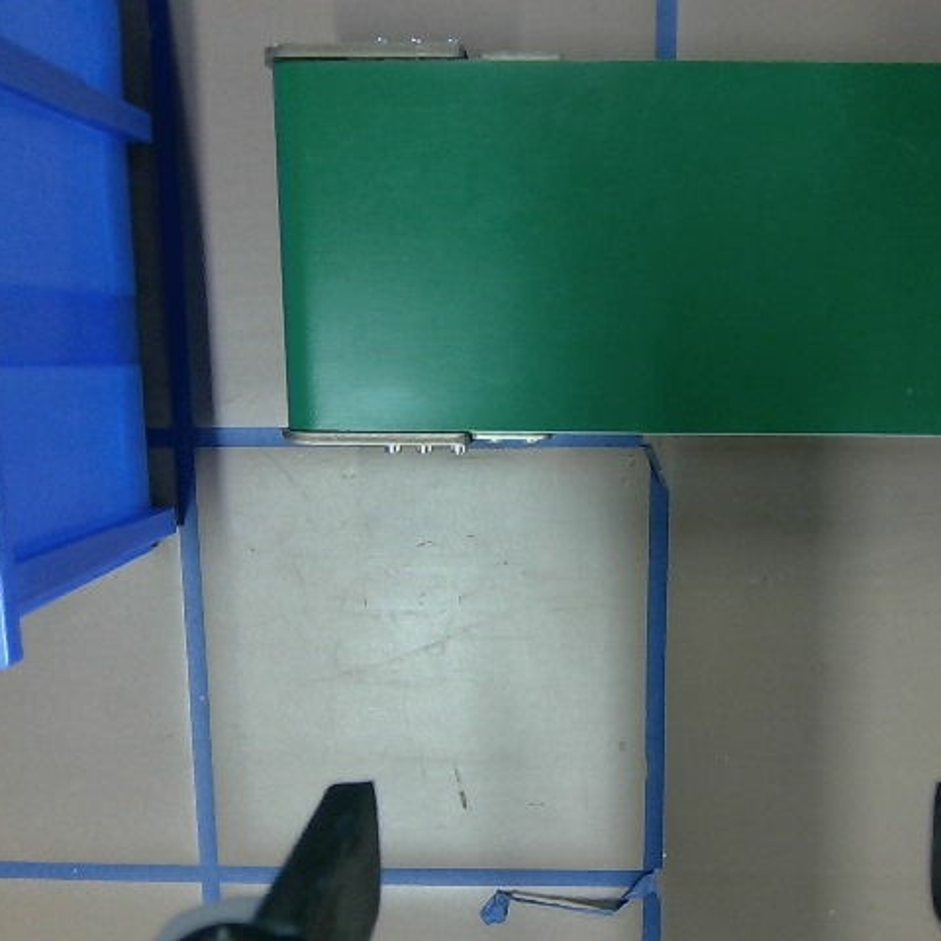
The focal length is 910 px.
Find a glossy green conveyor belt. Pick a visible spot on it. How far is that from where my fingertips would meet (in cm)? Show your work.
Where the fingertips would meet: pixel (663, 800), depth: about 16.0 cm
Glossy green conveyor belt: pixel (534, 246), depth: about 37.9 cm
Ahead = object depth - fingertip depth = 37.9 - 16.0 = 21.9 cm
Right of the fingertips: about -3.7 cm
Down from the fingertips: about -15.3 cm
Distance = sqrt(ahead^2 + right^2 + down^2) = sqrt(21.9^2 + (-3.7)^2 + (-15.3)^2) = 27.0 cm
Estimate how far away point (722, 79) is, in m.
0.368
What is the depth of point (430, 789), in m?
0.487
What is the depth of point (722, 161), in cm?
37.3
